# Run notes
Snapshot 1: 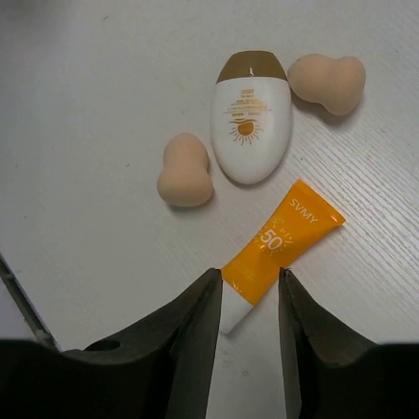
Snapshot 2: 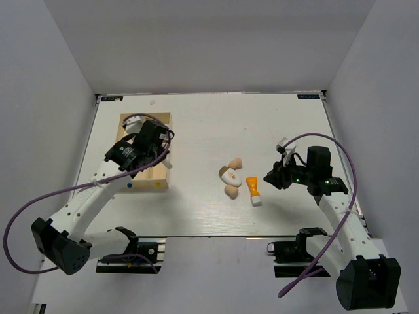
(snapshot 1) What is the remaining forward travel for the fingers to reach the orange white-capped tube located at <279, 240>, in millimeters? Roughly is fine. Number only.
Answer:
76
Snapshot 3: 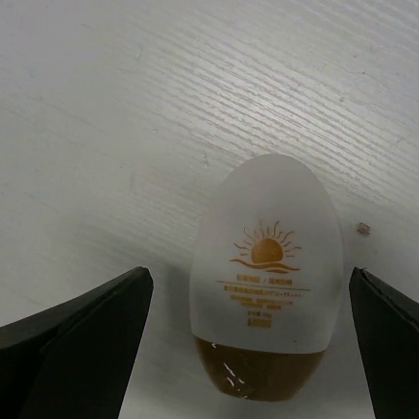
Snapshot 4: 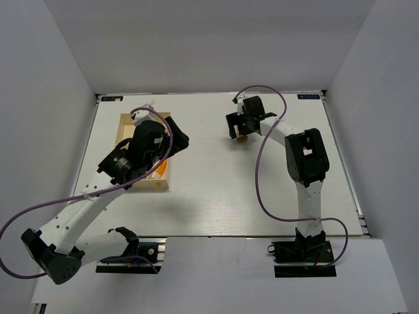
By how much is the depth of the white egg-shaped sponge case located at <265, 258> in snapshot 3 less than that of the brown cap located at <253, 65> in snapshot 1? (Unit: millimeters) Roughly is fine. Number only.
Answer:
134
